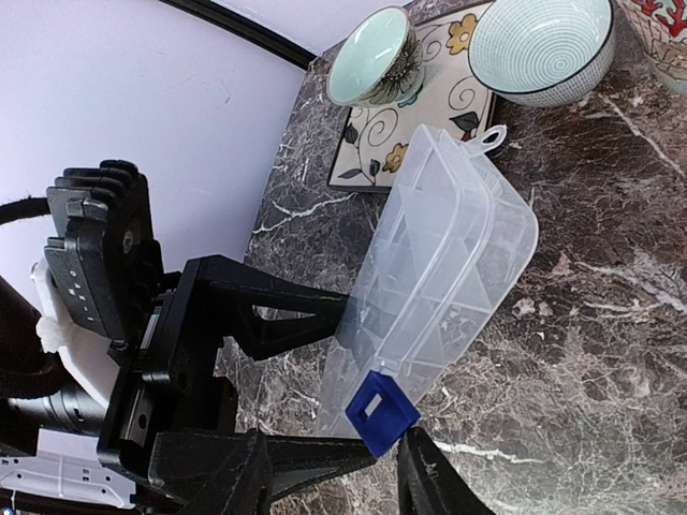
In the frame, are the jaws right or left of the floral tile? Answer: Left
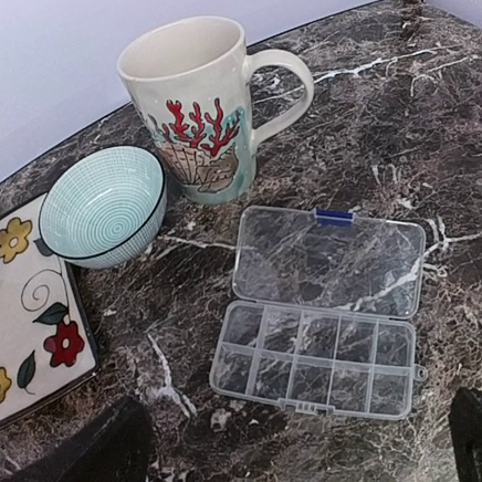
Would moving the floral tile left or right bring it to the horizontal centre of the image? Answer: Right
